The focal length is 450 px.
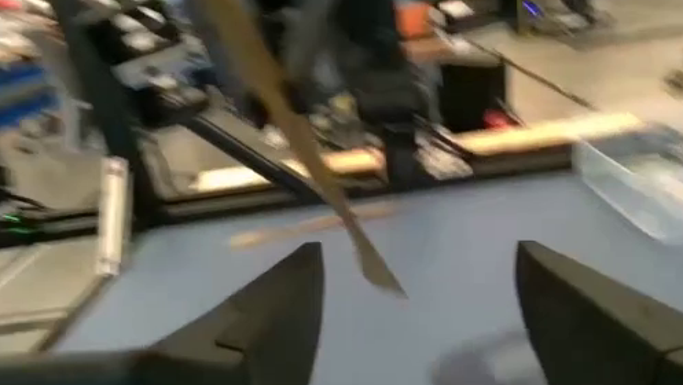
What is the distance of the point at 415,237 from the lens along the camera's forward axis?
49.9 centimetres

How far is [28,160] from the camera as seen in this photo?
324.3 centimetres

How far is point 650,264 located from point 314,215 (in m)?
0.38

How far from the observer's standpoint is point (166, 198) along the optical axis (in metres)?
0.67

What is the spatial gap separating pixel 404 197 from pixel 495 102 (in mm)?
2173

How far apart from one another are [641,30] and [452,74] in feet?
12.05

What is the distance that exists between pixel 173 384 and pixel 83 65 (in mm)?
615

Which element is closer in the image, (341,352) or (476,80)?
(341,352)

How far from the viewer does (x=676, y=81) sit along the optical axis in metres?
3.20

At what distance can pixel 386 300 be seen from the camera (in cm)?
41.4

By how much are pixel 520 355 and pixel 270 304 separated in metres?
0.22

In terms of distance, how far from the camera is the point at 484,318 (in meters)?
0.37

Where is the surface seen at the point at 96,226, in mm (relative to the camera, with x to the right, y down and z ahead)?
(-349, 48, 661)

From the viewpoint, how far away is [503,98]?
255.3cm

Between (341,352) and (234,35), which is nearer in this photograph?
(234,35)

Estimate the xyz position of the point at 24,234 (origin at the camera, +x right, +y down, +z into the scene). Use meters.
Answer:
(-0.465, 0.062, 0.685)

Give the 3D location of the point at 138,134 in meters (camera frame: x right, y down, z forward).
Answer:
(-0.265, -0.077, 0.602)

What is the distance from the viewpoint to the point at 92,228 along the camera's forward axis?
66.4 centimetres

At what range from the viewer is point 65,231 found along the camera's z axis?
0.67 metres

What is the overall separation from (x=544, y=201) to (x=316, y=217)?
0.29 meters

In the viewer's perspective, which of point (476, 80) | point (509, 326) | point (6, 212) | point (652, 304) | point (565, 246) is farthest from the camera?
point (476, 80)

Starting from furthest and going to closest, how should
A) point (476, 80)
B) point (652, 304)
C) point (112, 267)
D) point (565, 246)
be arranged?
point (476, 80) → point (112, 267) → point (565, 246) → point (652, 304)

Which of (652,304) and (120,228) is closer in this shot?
(652,304)
